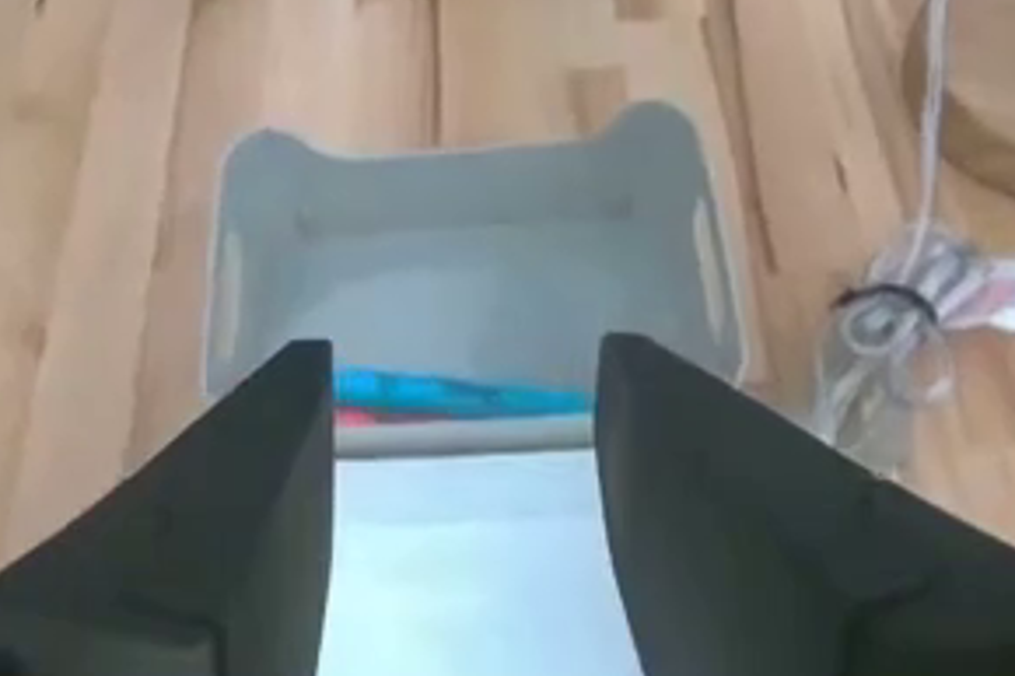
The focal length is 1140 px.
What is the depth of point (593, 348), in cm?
48.2
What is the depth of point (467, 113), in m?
0.572
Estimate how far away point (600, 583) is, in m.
0.428
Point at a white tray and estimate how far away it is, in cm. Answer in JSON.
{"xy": [456, 264], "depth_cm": 51.5}
